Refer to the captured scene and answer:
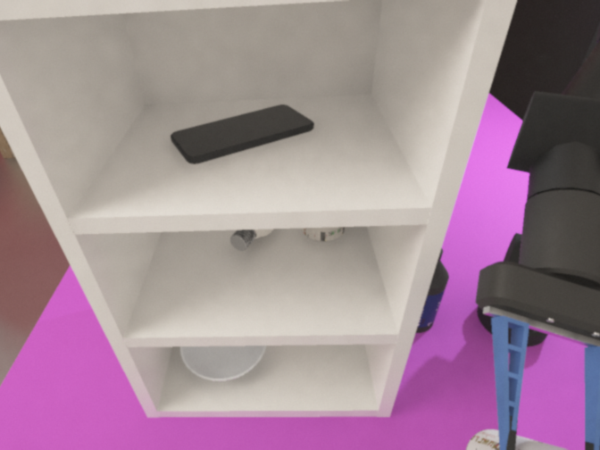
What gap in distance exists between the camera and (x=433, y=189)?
316mm

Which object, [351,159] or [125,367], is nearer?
[351,159]

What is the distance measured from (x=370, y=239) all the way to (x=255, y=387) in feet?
0.86

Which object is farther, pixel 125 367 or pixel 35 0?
pixel 125 367

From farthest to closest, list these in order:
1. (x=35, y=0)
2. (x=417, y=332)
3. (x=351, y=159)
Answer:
1. (x=417, y=332)
2. (x=351, y=159)
3. (x=35, y=0)

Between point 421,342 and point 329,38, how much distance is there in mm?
464

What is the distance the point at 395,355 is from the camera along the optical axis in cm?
44.8

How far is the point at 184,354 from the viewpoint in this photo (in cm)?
55.0

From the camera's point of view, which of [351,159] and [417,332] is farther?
[417,332]

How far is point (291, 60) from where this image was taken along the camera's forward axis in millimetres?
482

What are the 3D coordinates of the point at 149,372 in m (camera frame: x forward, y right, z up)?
(0.491, -0.196, -0.192)

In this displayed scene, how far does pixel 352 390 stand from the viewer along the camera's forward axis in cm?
54.8

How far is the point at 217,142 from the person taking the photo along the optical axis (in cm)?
39.6

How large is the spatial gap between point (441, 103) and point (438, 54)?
0.121 ft

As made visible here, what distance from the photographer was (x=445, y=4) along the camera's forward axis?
28.5 centimetres

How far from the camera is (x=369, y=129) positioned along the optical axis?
435 millimetres

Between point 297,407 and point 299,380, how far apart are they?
3.9cm

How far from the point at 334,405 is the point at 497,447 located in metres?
0.25

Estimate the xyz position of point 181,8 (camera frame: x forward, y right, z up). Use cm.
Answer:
(22.1, -6.9, 12.5)

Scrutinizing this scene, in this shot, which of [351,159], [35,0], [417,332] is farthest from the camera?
[417,332]

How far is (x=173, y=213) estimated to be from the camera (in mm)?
314

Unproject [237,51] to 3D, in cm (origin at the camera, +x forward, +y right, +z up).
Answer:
(47.1, -7.8, 21.2)

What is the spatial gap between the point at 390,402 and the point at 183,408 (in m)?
0.28
